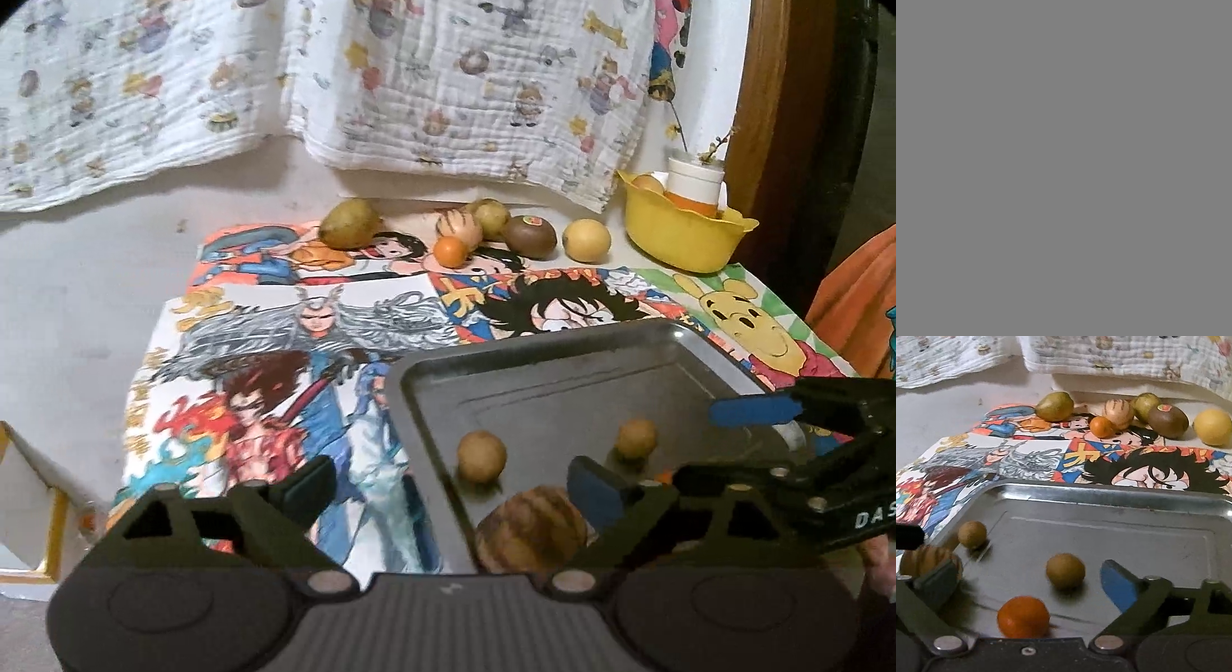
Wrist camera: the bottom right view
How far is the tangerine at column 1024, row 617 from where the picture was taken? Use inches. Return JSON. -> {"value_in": 6.3}
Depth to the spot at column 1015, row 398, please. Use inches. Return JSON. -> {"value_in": 22.5}
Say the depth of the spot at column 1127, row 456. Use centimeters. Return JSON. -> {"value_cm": 36.5}
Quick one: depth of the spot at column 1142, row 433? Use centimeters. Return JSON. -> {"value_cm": 42.3}
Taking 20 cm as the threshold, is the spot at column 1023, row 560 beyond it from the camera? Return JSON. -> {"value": true}
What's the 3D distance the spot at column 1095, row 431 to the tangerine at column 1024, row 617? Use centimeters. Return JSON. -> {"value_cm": 32.3}
